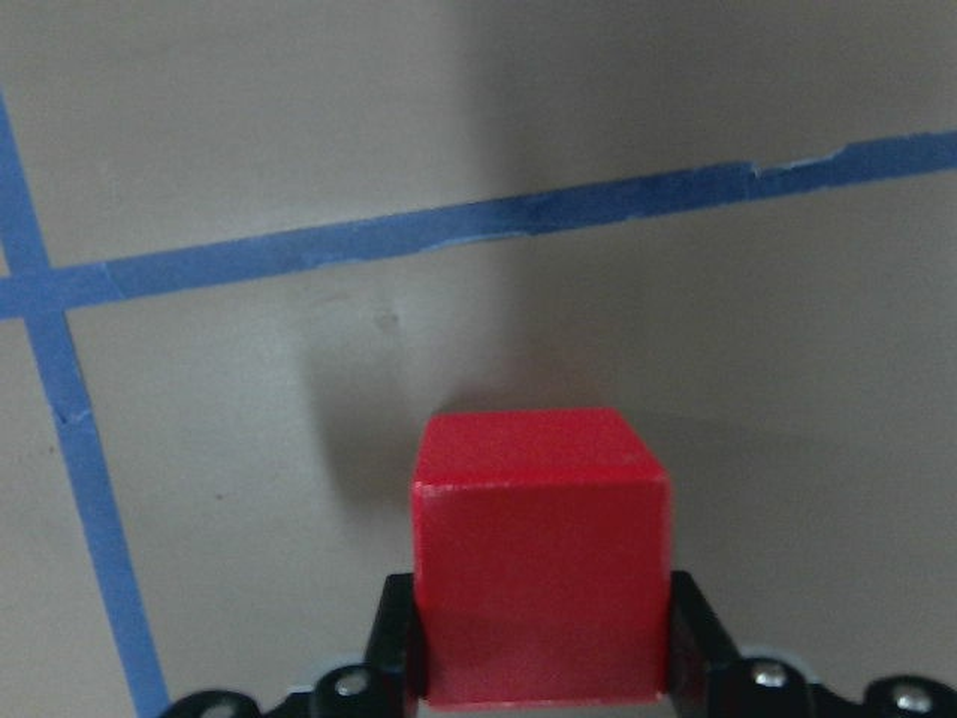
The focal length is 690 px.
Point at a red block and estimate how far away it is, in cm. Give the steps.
Position in the image: (543, 515)
Endpoints: (416, 562), (669, 553)
Span in the image = √((669 - 416)² + (562 - 553)²) = 253 px
True span ≈ 5.1 cm
Depth = focal length · true span / span in the image = 690 · 5.1 / 253 = 13.9 cm
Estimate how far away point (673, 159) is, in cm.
17.5
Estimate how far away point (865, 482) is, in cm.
19.1
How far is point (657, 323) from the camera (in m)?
0.183
